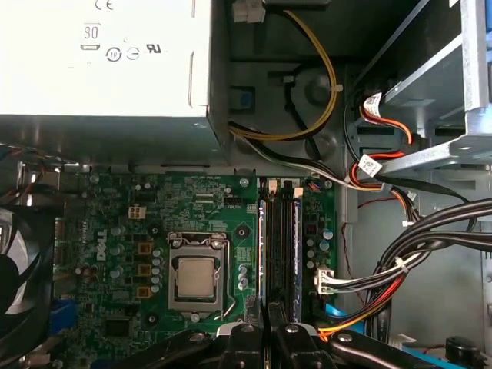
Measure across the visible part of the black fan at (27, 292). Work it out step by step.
Physical size ≈ 9.1 cm
Endpoints: (27, 207), (27, 352)
Size in pixels = 352 − 207 = 145 px
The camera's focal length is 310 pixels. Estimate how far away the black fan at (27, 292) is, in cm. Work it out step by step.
Depth = focal length × physical size ÷ size in pixels = 310 × 9.1 ÷ 145 = 19.5 cm
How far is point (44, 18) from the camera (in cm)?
12.9
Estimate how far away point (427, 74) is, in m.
0.165
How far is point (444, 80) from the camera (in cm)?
17.1
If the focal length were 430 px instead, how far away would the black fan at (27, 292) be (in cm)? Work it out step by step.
Depth = focal length × physical size ÷ size in pixels = 430 × 9.1 ÷ 145 = 27.0 cm
